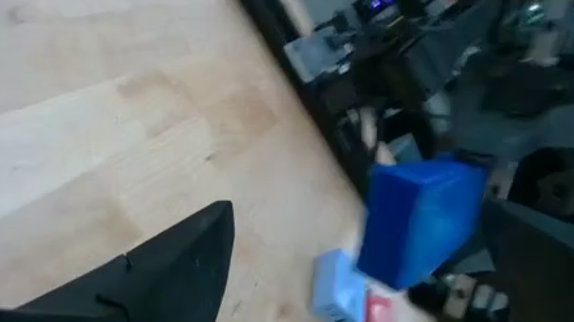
Left or right: which way must the jaws travel to line up with the blue block near x=420, y=220?
Answer: Right.
How much do I need to move up or down, in my own frame, to center the gripper on the blue block near x=420, y=220?
Answer: 0.2 inches down.
